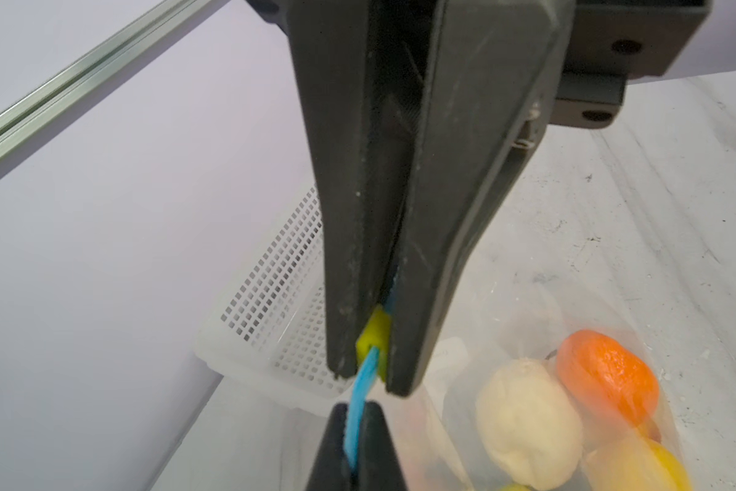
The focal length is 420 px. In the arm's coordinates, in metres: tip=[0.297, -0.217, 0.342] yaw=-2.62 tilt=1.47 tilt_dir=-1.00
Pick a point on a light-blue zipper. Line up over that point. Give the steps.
Light-blue zipper: pixel (363, 390)
Going straight down, the gripper lands: below the image
Offset right in the image: about 0.007 m
Offset up in the image: about 0.002 m
Image right, in the arm's axes = (cos(yaw), sin(yaw)) = (cos(-2.62), sin(-2.62)) = (-0.867, -0.498)
Image up, in the arm's axes = (-sin(yaw), cos(yaw)) = (0.498, -0.867)
Move = offset right * image right + offset up * image up = 0.007 * (-0.867, -0.498) + 0.002 * (0.498, -0.867) = (-0.005, -0.005) m
Goal = tip + move = (0.297, -0.217) + (-0.005, -0.005) = (0.292, -0.222) m
Distance to move = sqrt((-0.005)^2 + (-0.005)^2) = 0.007 m
Already lined up (within 0.02 m)? 0.007 < 0.02, so yes
